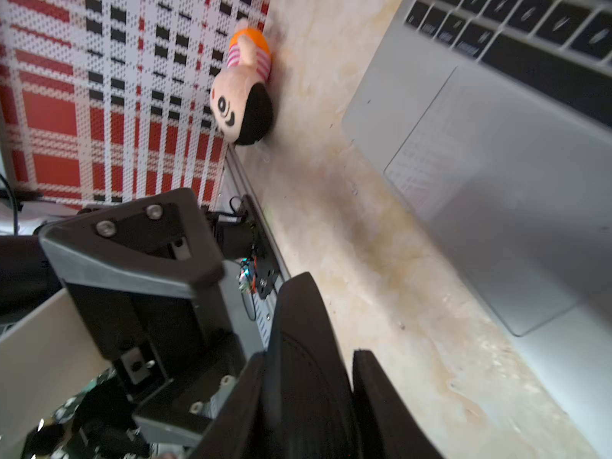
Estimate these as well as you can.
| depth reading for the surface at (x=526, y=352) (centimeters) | 13 |
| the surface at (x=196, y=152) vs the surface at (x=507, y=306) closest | surface at (x=507, y=306) |
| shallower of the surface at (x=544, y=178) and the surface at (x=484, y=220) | surface at (x=544, y=178) |
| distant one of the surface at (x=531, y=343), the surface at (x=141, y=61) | surface at (x=141, y=61) |
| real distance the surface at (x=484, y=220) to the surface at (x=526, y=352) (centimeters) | 7 |
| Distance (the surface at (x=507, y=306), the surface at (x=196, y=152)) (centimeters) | 68 |
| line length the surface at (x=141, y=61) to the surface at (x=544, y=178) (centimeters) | 65 |
